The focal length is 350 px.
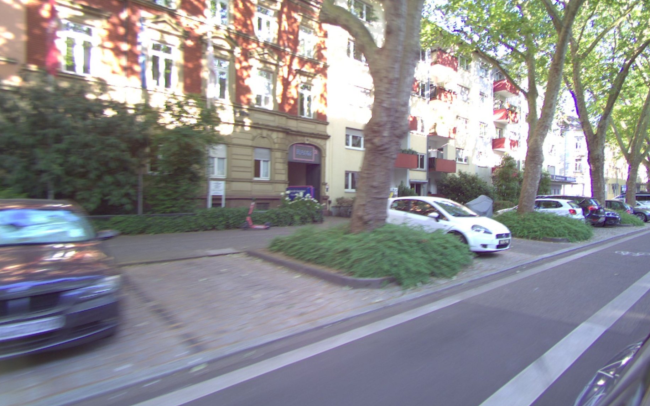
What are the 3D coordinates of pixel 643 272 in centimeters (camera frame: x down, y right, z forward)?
(134, 641, 714)

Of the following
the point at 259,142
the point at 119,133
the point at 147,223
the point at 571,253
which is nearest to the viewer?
the point at 571,253

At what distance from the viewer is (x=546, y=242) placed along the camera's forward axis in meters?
11.7

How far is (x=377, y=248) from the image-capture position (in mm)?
6603

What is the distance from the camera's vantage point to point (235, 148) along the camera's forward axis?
17.3 m

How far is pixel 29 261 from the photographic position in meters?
3.43

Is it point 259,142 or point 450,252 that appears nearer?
point 450,252

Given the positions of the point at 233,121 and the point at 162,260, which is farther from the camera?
the point at 233,121

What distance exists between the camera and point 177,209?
41.5ft

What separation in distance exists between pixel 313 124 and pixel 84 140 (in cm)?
1262

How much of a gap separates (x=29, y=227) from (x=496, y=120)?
127 feet

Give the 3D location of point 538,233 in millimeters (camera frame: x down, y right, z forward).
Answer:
(1079, 7745, 12866)

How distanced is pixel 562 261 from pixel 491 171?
29348 millimetres

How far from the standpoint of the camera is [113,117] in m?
10.7

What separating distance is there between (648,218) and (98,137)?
28103 mm

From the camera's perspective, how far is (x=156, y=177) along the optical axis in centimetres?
1239

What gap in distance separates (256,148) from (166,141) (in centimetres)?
649

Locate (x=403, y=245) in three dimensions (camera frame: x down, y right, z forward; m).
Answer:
(0.78, 1.50, 6.76)

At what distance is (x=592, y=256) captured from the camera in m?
9.28

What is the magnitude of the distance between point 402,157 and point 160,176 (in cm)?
1699

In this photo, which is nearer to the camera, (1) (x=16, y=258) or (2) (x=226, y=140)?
(1) (x=16, y=258)

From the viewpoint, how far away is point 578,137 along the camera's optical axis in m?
58.1

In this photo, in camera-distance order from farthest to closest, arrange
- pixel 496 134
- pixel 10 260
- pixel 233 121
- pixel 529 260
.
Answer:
1. pixel 496 134
2. pixel 233 121
3. pixel 529 260
4. pixel 10 260
